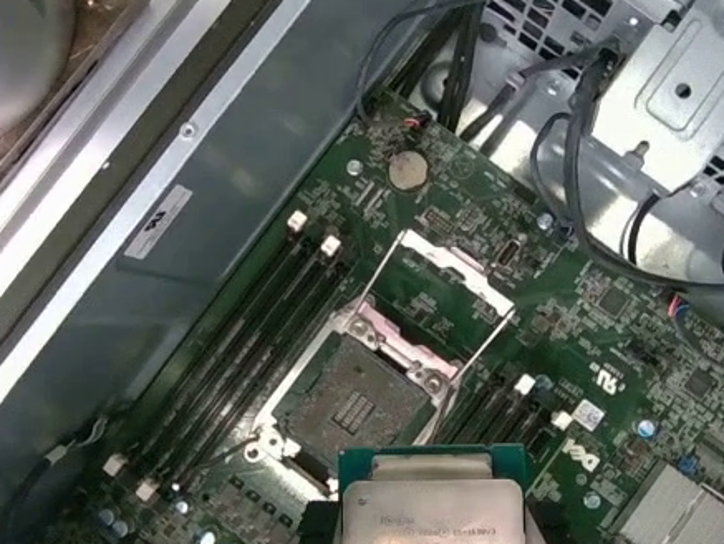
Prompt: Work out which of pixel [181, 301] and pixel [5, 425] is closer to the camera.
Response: Pixel [5, 425]

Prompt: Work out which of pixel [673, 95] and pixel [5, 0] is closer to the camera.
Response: Pixel [673, 95]

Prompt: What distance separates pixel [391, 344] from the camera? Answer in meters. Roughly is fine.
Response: Approximately 0.32 metres

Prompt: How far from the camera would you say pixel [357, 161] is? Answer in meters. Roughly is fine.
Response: Approximately 0.34 metres

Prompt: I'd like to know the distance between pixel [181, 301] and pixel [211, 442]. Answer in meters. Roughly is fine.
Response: Approximately 0.08 metres

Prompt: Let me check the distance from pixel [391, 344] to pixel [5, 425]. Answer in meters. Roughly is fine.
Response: Approximately 0.17 metres

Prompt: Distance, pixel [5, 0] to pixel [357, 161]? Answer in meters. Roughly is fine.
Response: Approximately 0.19 metres

